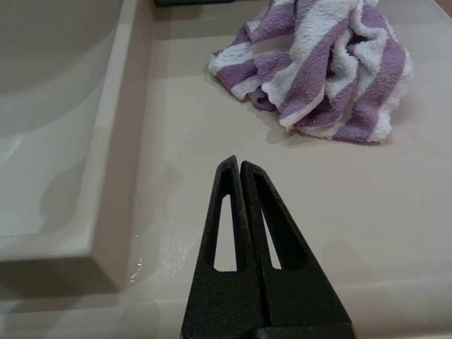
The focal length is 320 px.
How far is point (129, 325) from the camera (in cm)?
20.0
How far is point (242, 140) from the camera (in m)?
0.280
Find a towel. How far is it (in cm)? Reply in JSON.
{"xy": [317, 80], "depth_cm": 23.9}
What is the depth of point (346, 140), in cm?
27.0
